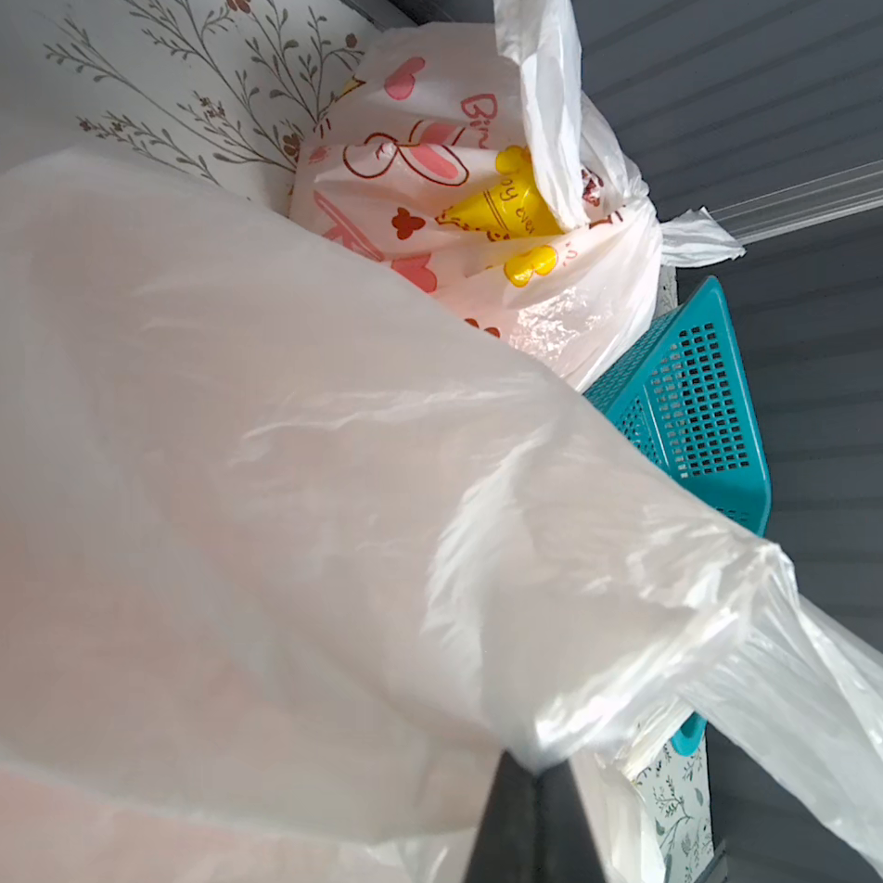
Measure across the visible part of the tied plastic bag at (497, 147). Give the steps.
Real size: about 22.3 cm
Edges: (382, 33), (654, 303)
Size in pixels = sqrt((654 - 382)^2 + (303 - 33)^2) = 383 px
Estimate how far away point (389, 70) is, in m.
0.351
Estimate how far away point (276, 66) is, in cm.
35.5
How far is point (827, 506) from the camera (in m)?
0.733
